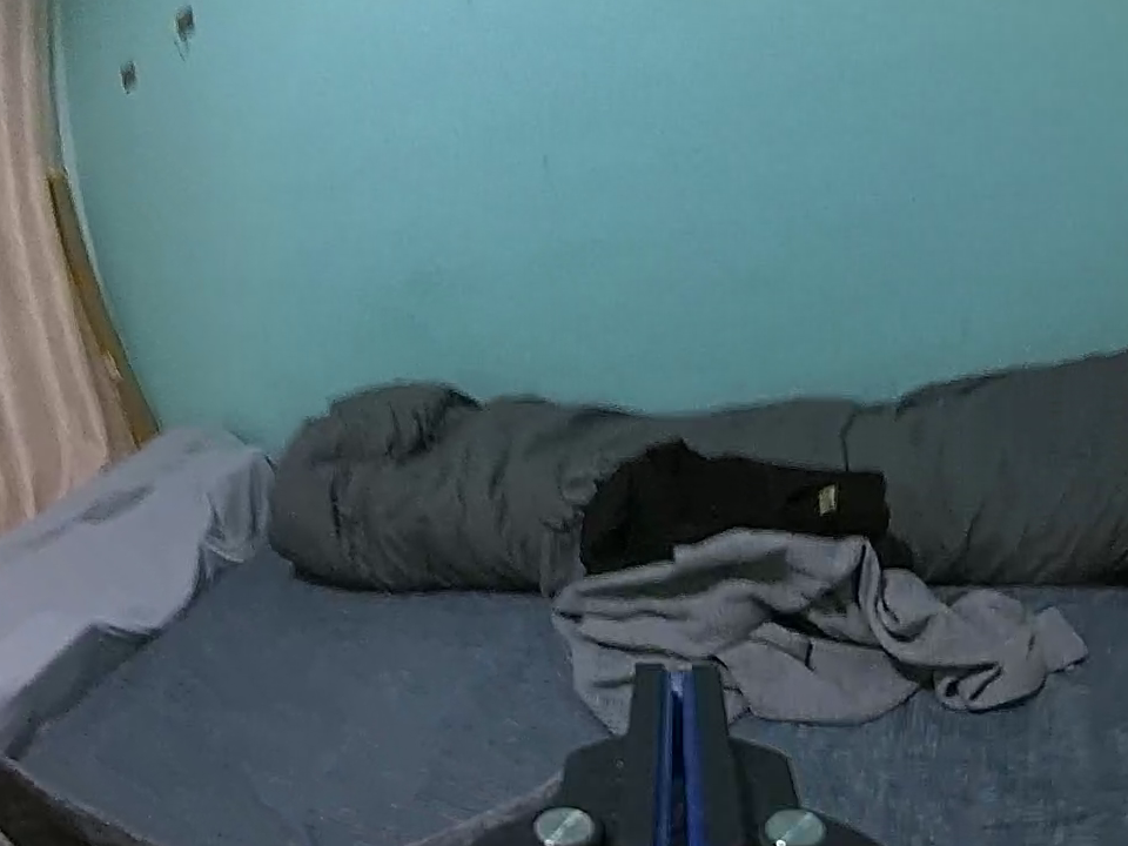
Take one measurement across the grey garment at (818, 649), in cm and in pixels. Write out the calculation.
True span: about 20.6 cm
Endpoints: (814, 537), (822, 721)
Apparent span = sqrt((822 - 814)^2 + (721 - 537)^2) = 184 px
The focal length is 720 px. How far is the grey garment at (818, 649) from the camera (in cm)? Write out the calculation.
Depth = focal length * true span / apparent span = 720 * 20.6 / 184 = 80.6 cm
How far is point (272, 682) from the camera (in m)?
0.933
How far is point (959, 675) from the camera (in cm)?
73.1
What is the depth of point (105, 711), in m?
0.867
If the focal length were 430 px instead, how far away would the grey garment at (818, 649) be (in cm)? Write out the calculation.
Depth = focal length * true span / apparent span = 430 * 20.6 / 184 = 48.1 cm
